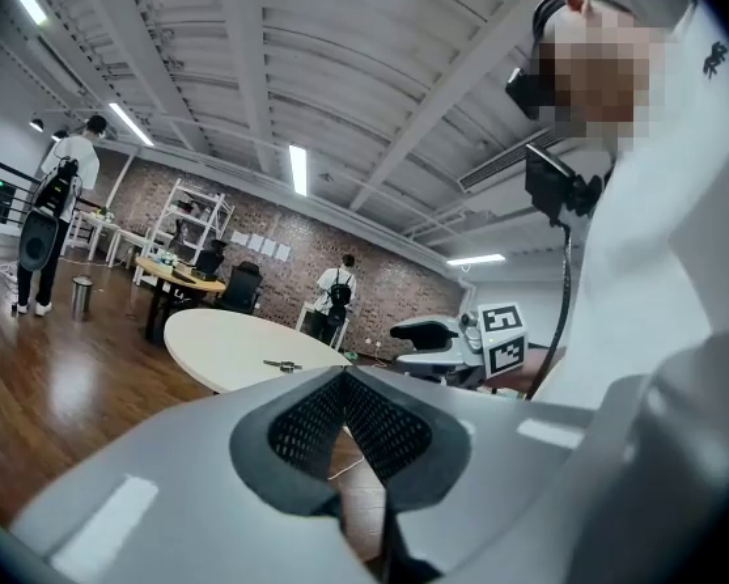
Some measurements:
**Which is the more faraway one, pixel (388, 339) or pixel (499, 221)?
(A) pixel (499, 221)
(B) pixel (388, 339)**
(B)

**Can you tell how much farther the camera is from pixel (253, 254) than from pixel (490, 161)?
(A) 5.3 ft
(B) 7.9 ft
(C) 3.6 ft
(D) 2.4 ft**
(A)

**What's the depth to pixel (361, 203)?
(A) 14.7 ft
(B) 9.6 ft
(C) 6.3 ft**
(B)

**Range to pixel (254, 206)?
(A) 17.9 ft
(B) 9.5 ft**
(B)

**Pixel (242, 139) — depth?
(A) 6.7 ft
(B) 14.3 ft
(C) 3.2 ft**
(A)

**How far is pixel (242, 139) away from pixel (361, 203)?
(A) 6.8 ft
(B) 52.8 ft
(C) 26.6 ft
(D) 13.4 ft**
(A)

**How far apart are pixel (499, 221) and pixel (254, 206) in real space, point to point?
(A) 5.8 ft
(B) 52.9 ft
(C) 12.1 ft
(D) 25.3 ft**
(C)

